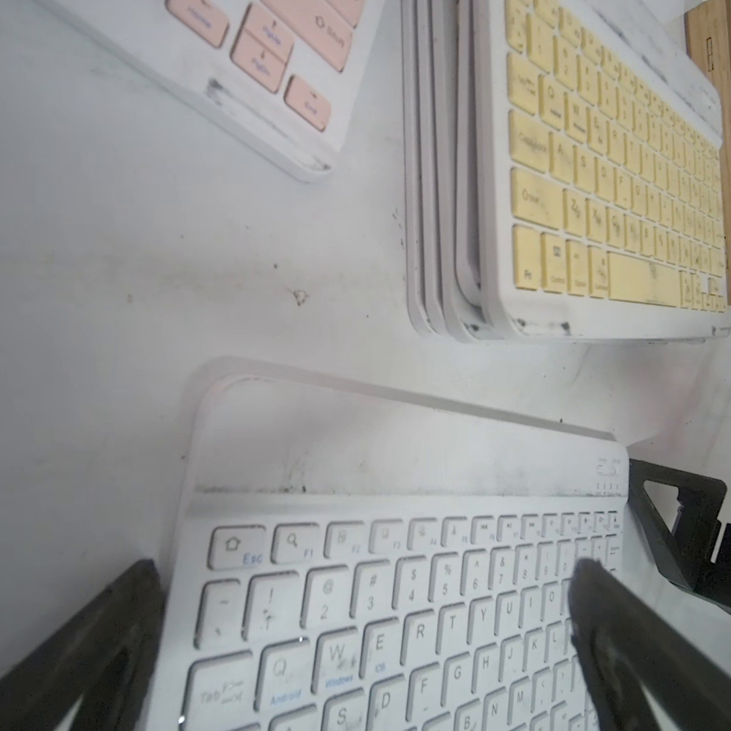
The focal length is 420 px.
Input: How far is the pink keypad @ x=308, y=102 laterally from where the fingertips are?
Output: The TCP must translate sideways to align with the pink keypad @ x=308, y=102, by 1.7 cm left.
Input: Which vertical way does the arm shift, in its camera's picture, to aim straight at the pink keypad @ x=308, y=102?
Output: Going by the hand-eye camera, the hand must shift toward the pink keypad @ x=308, y=102 up.
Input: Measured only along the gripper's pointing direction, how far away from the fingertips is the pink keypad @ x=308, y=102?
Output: Ignoring sideways offset, the pink keypad @ x=308, y=102 is ahead of the fingertips along the gripper's axis by 7.7 cm.
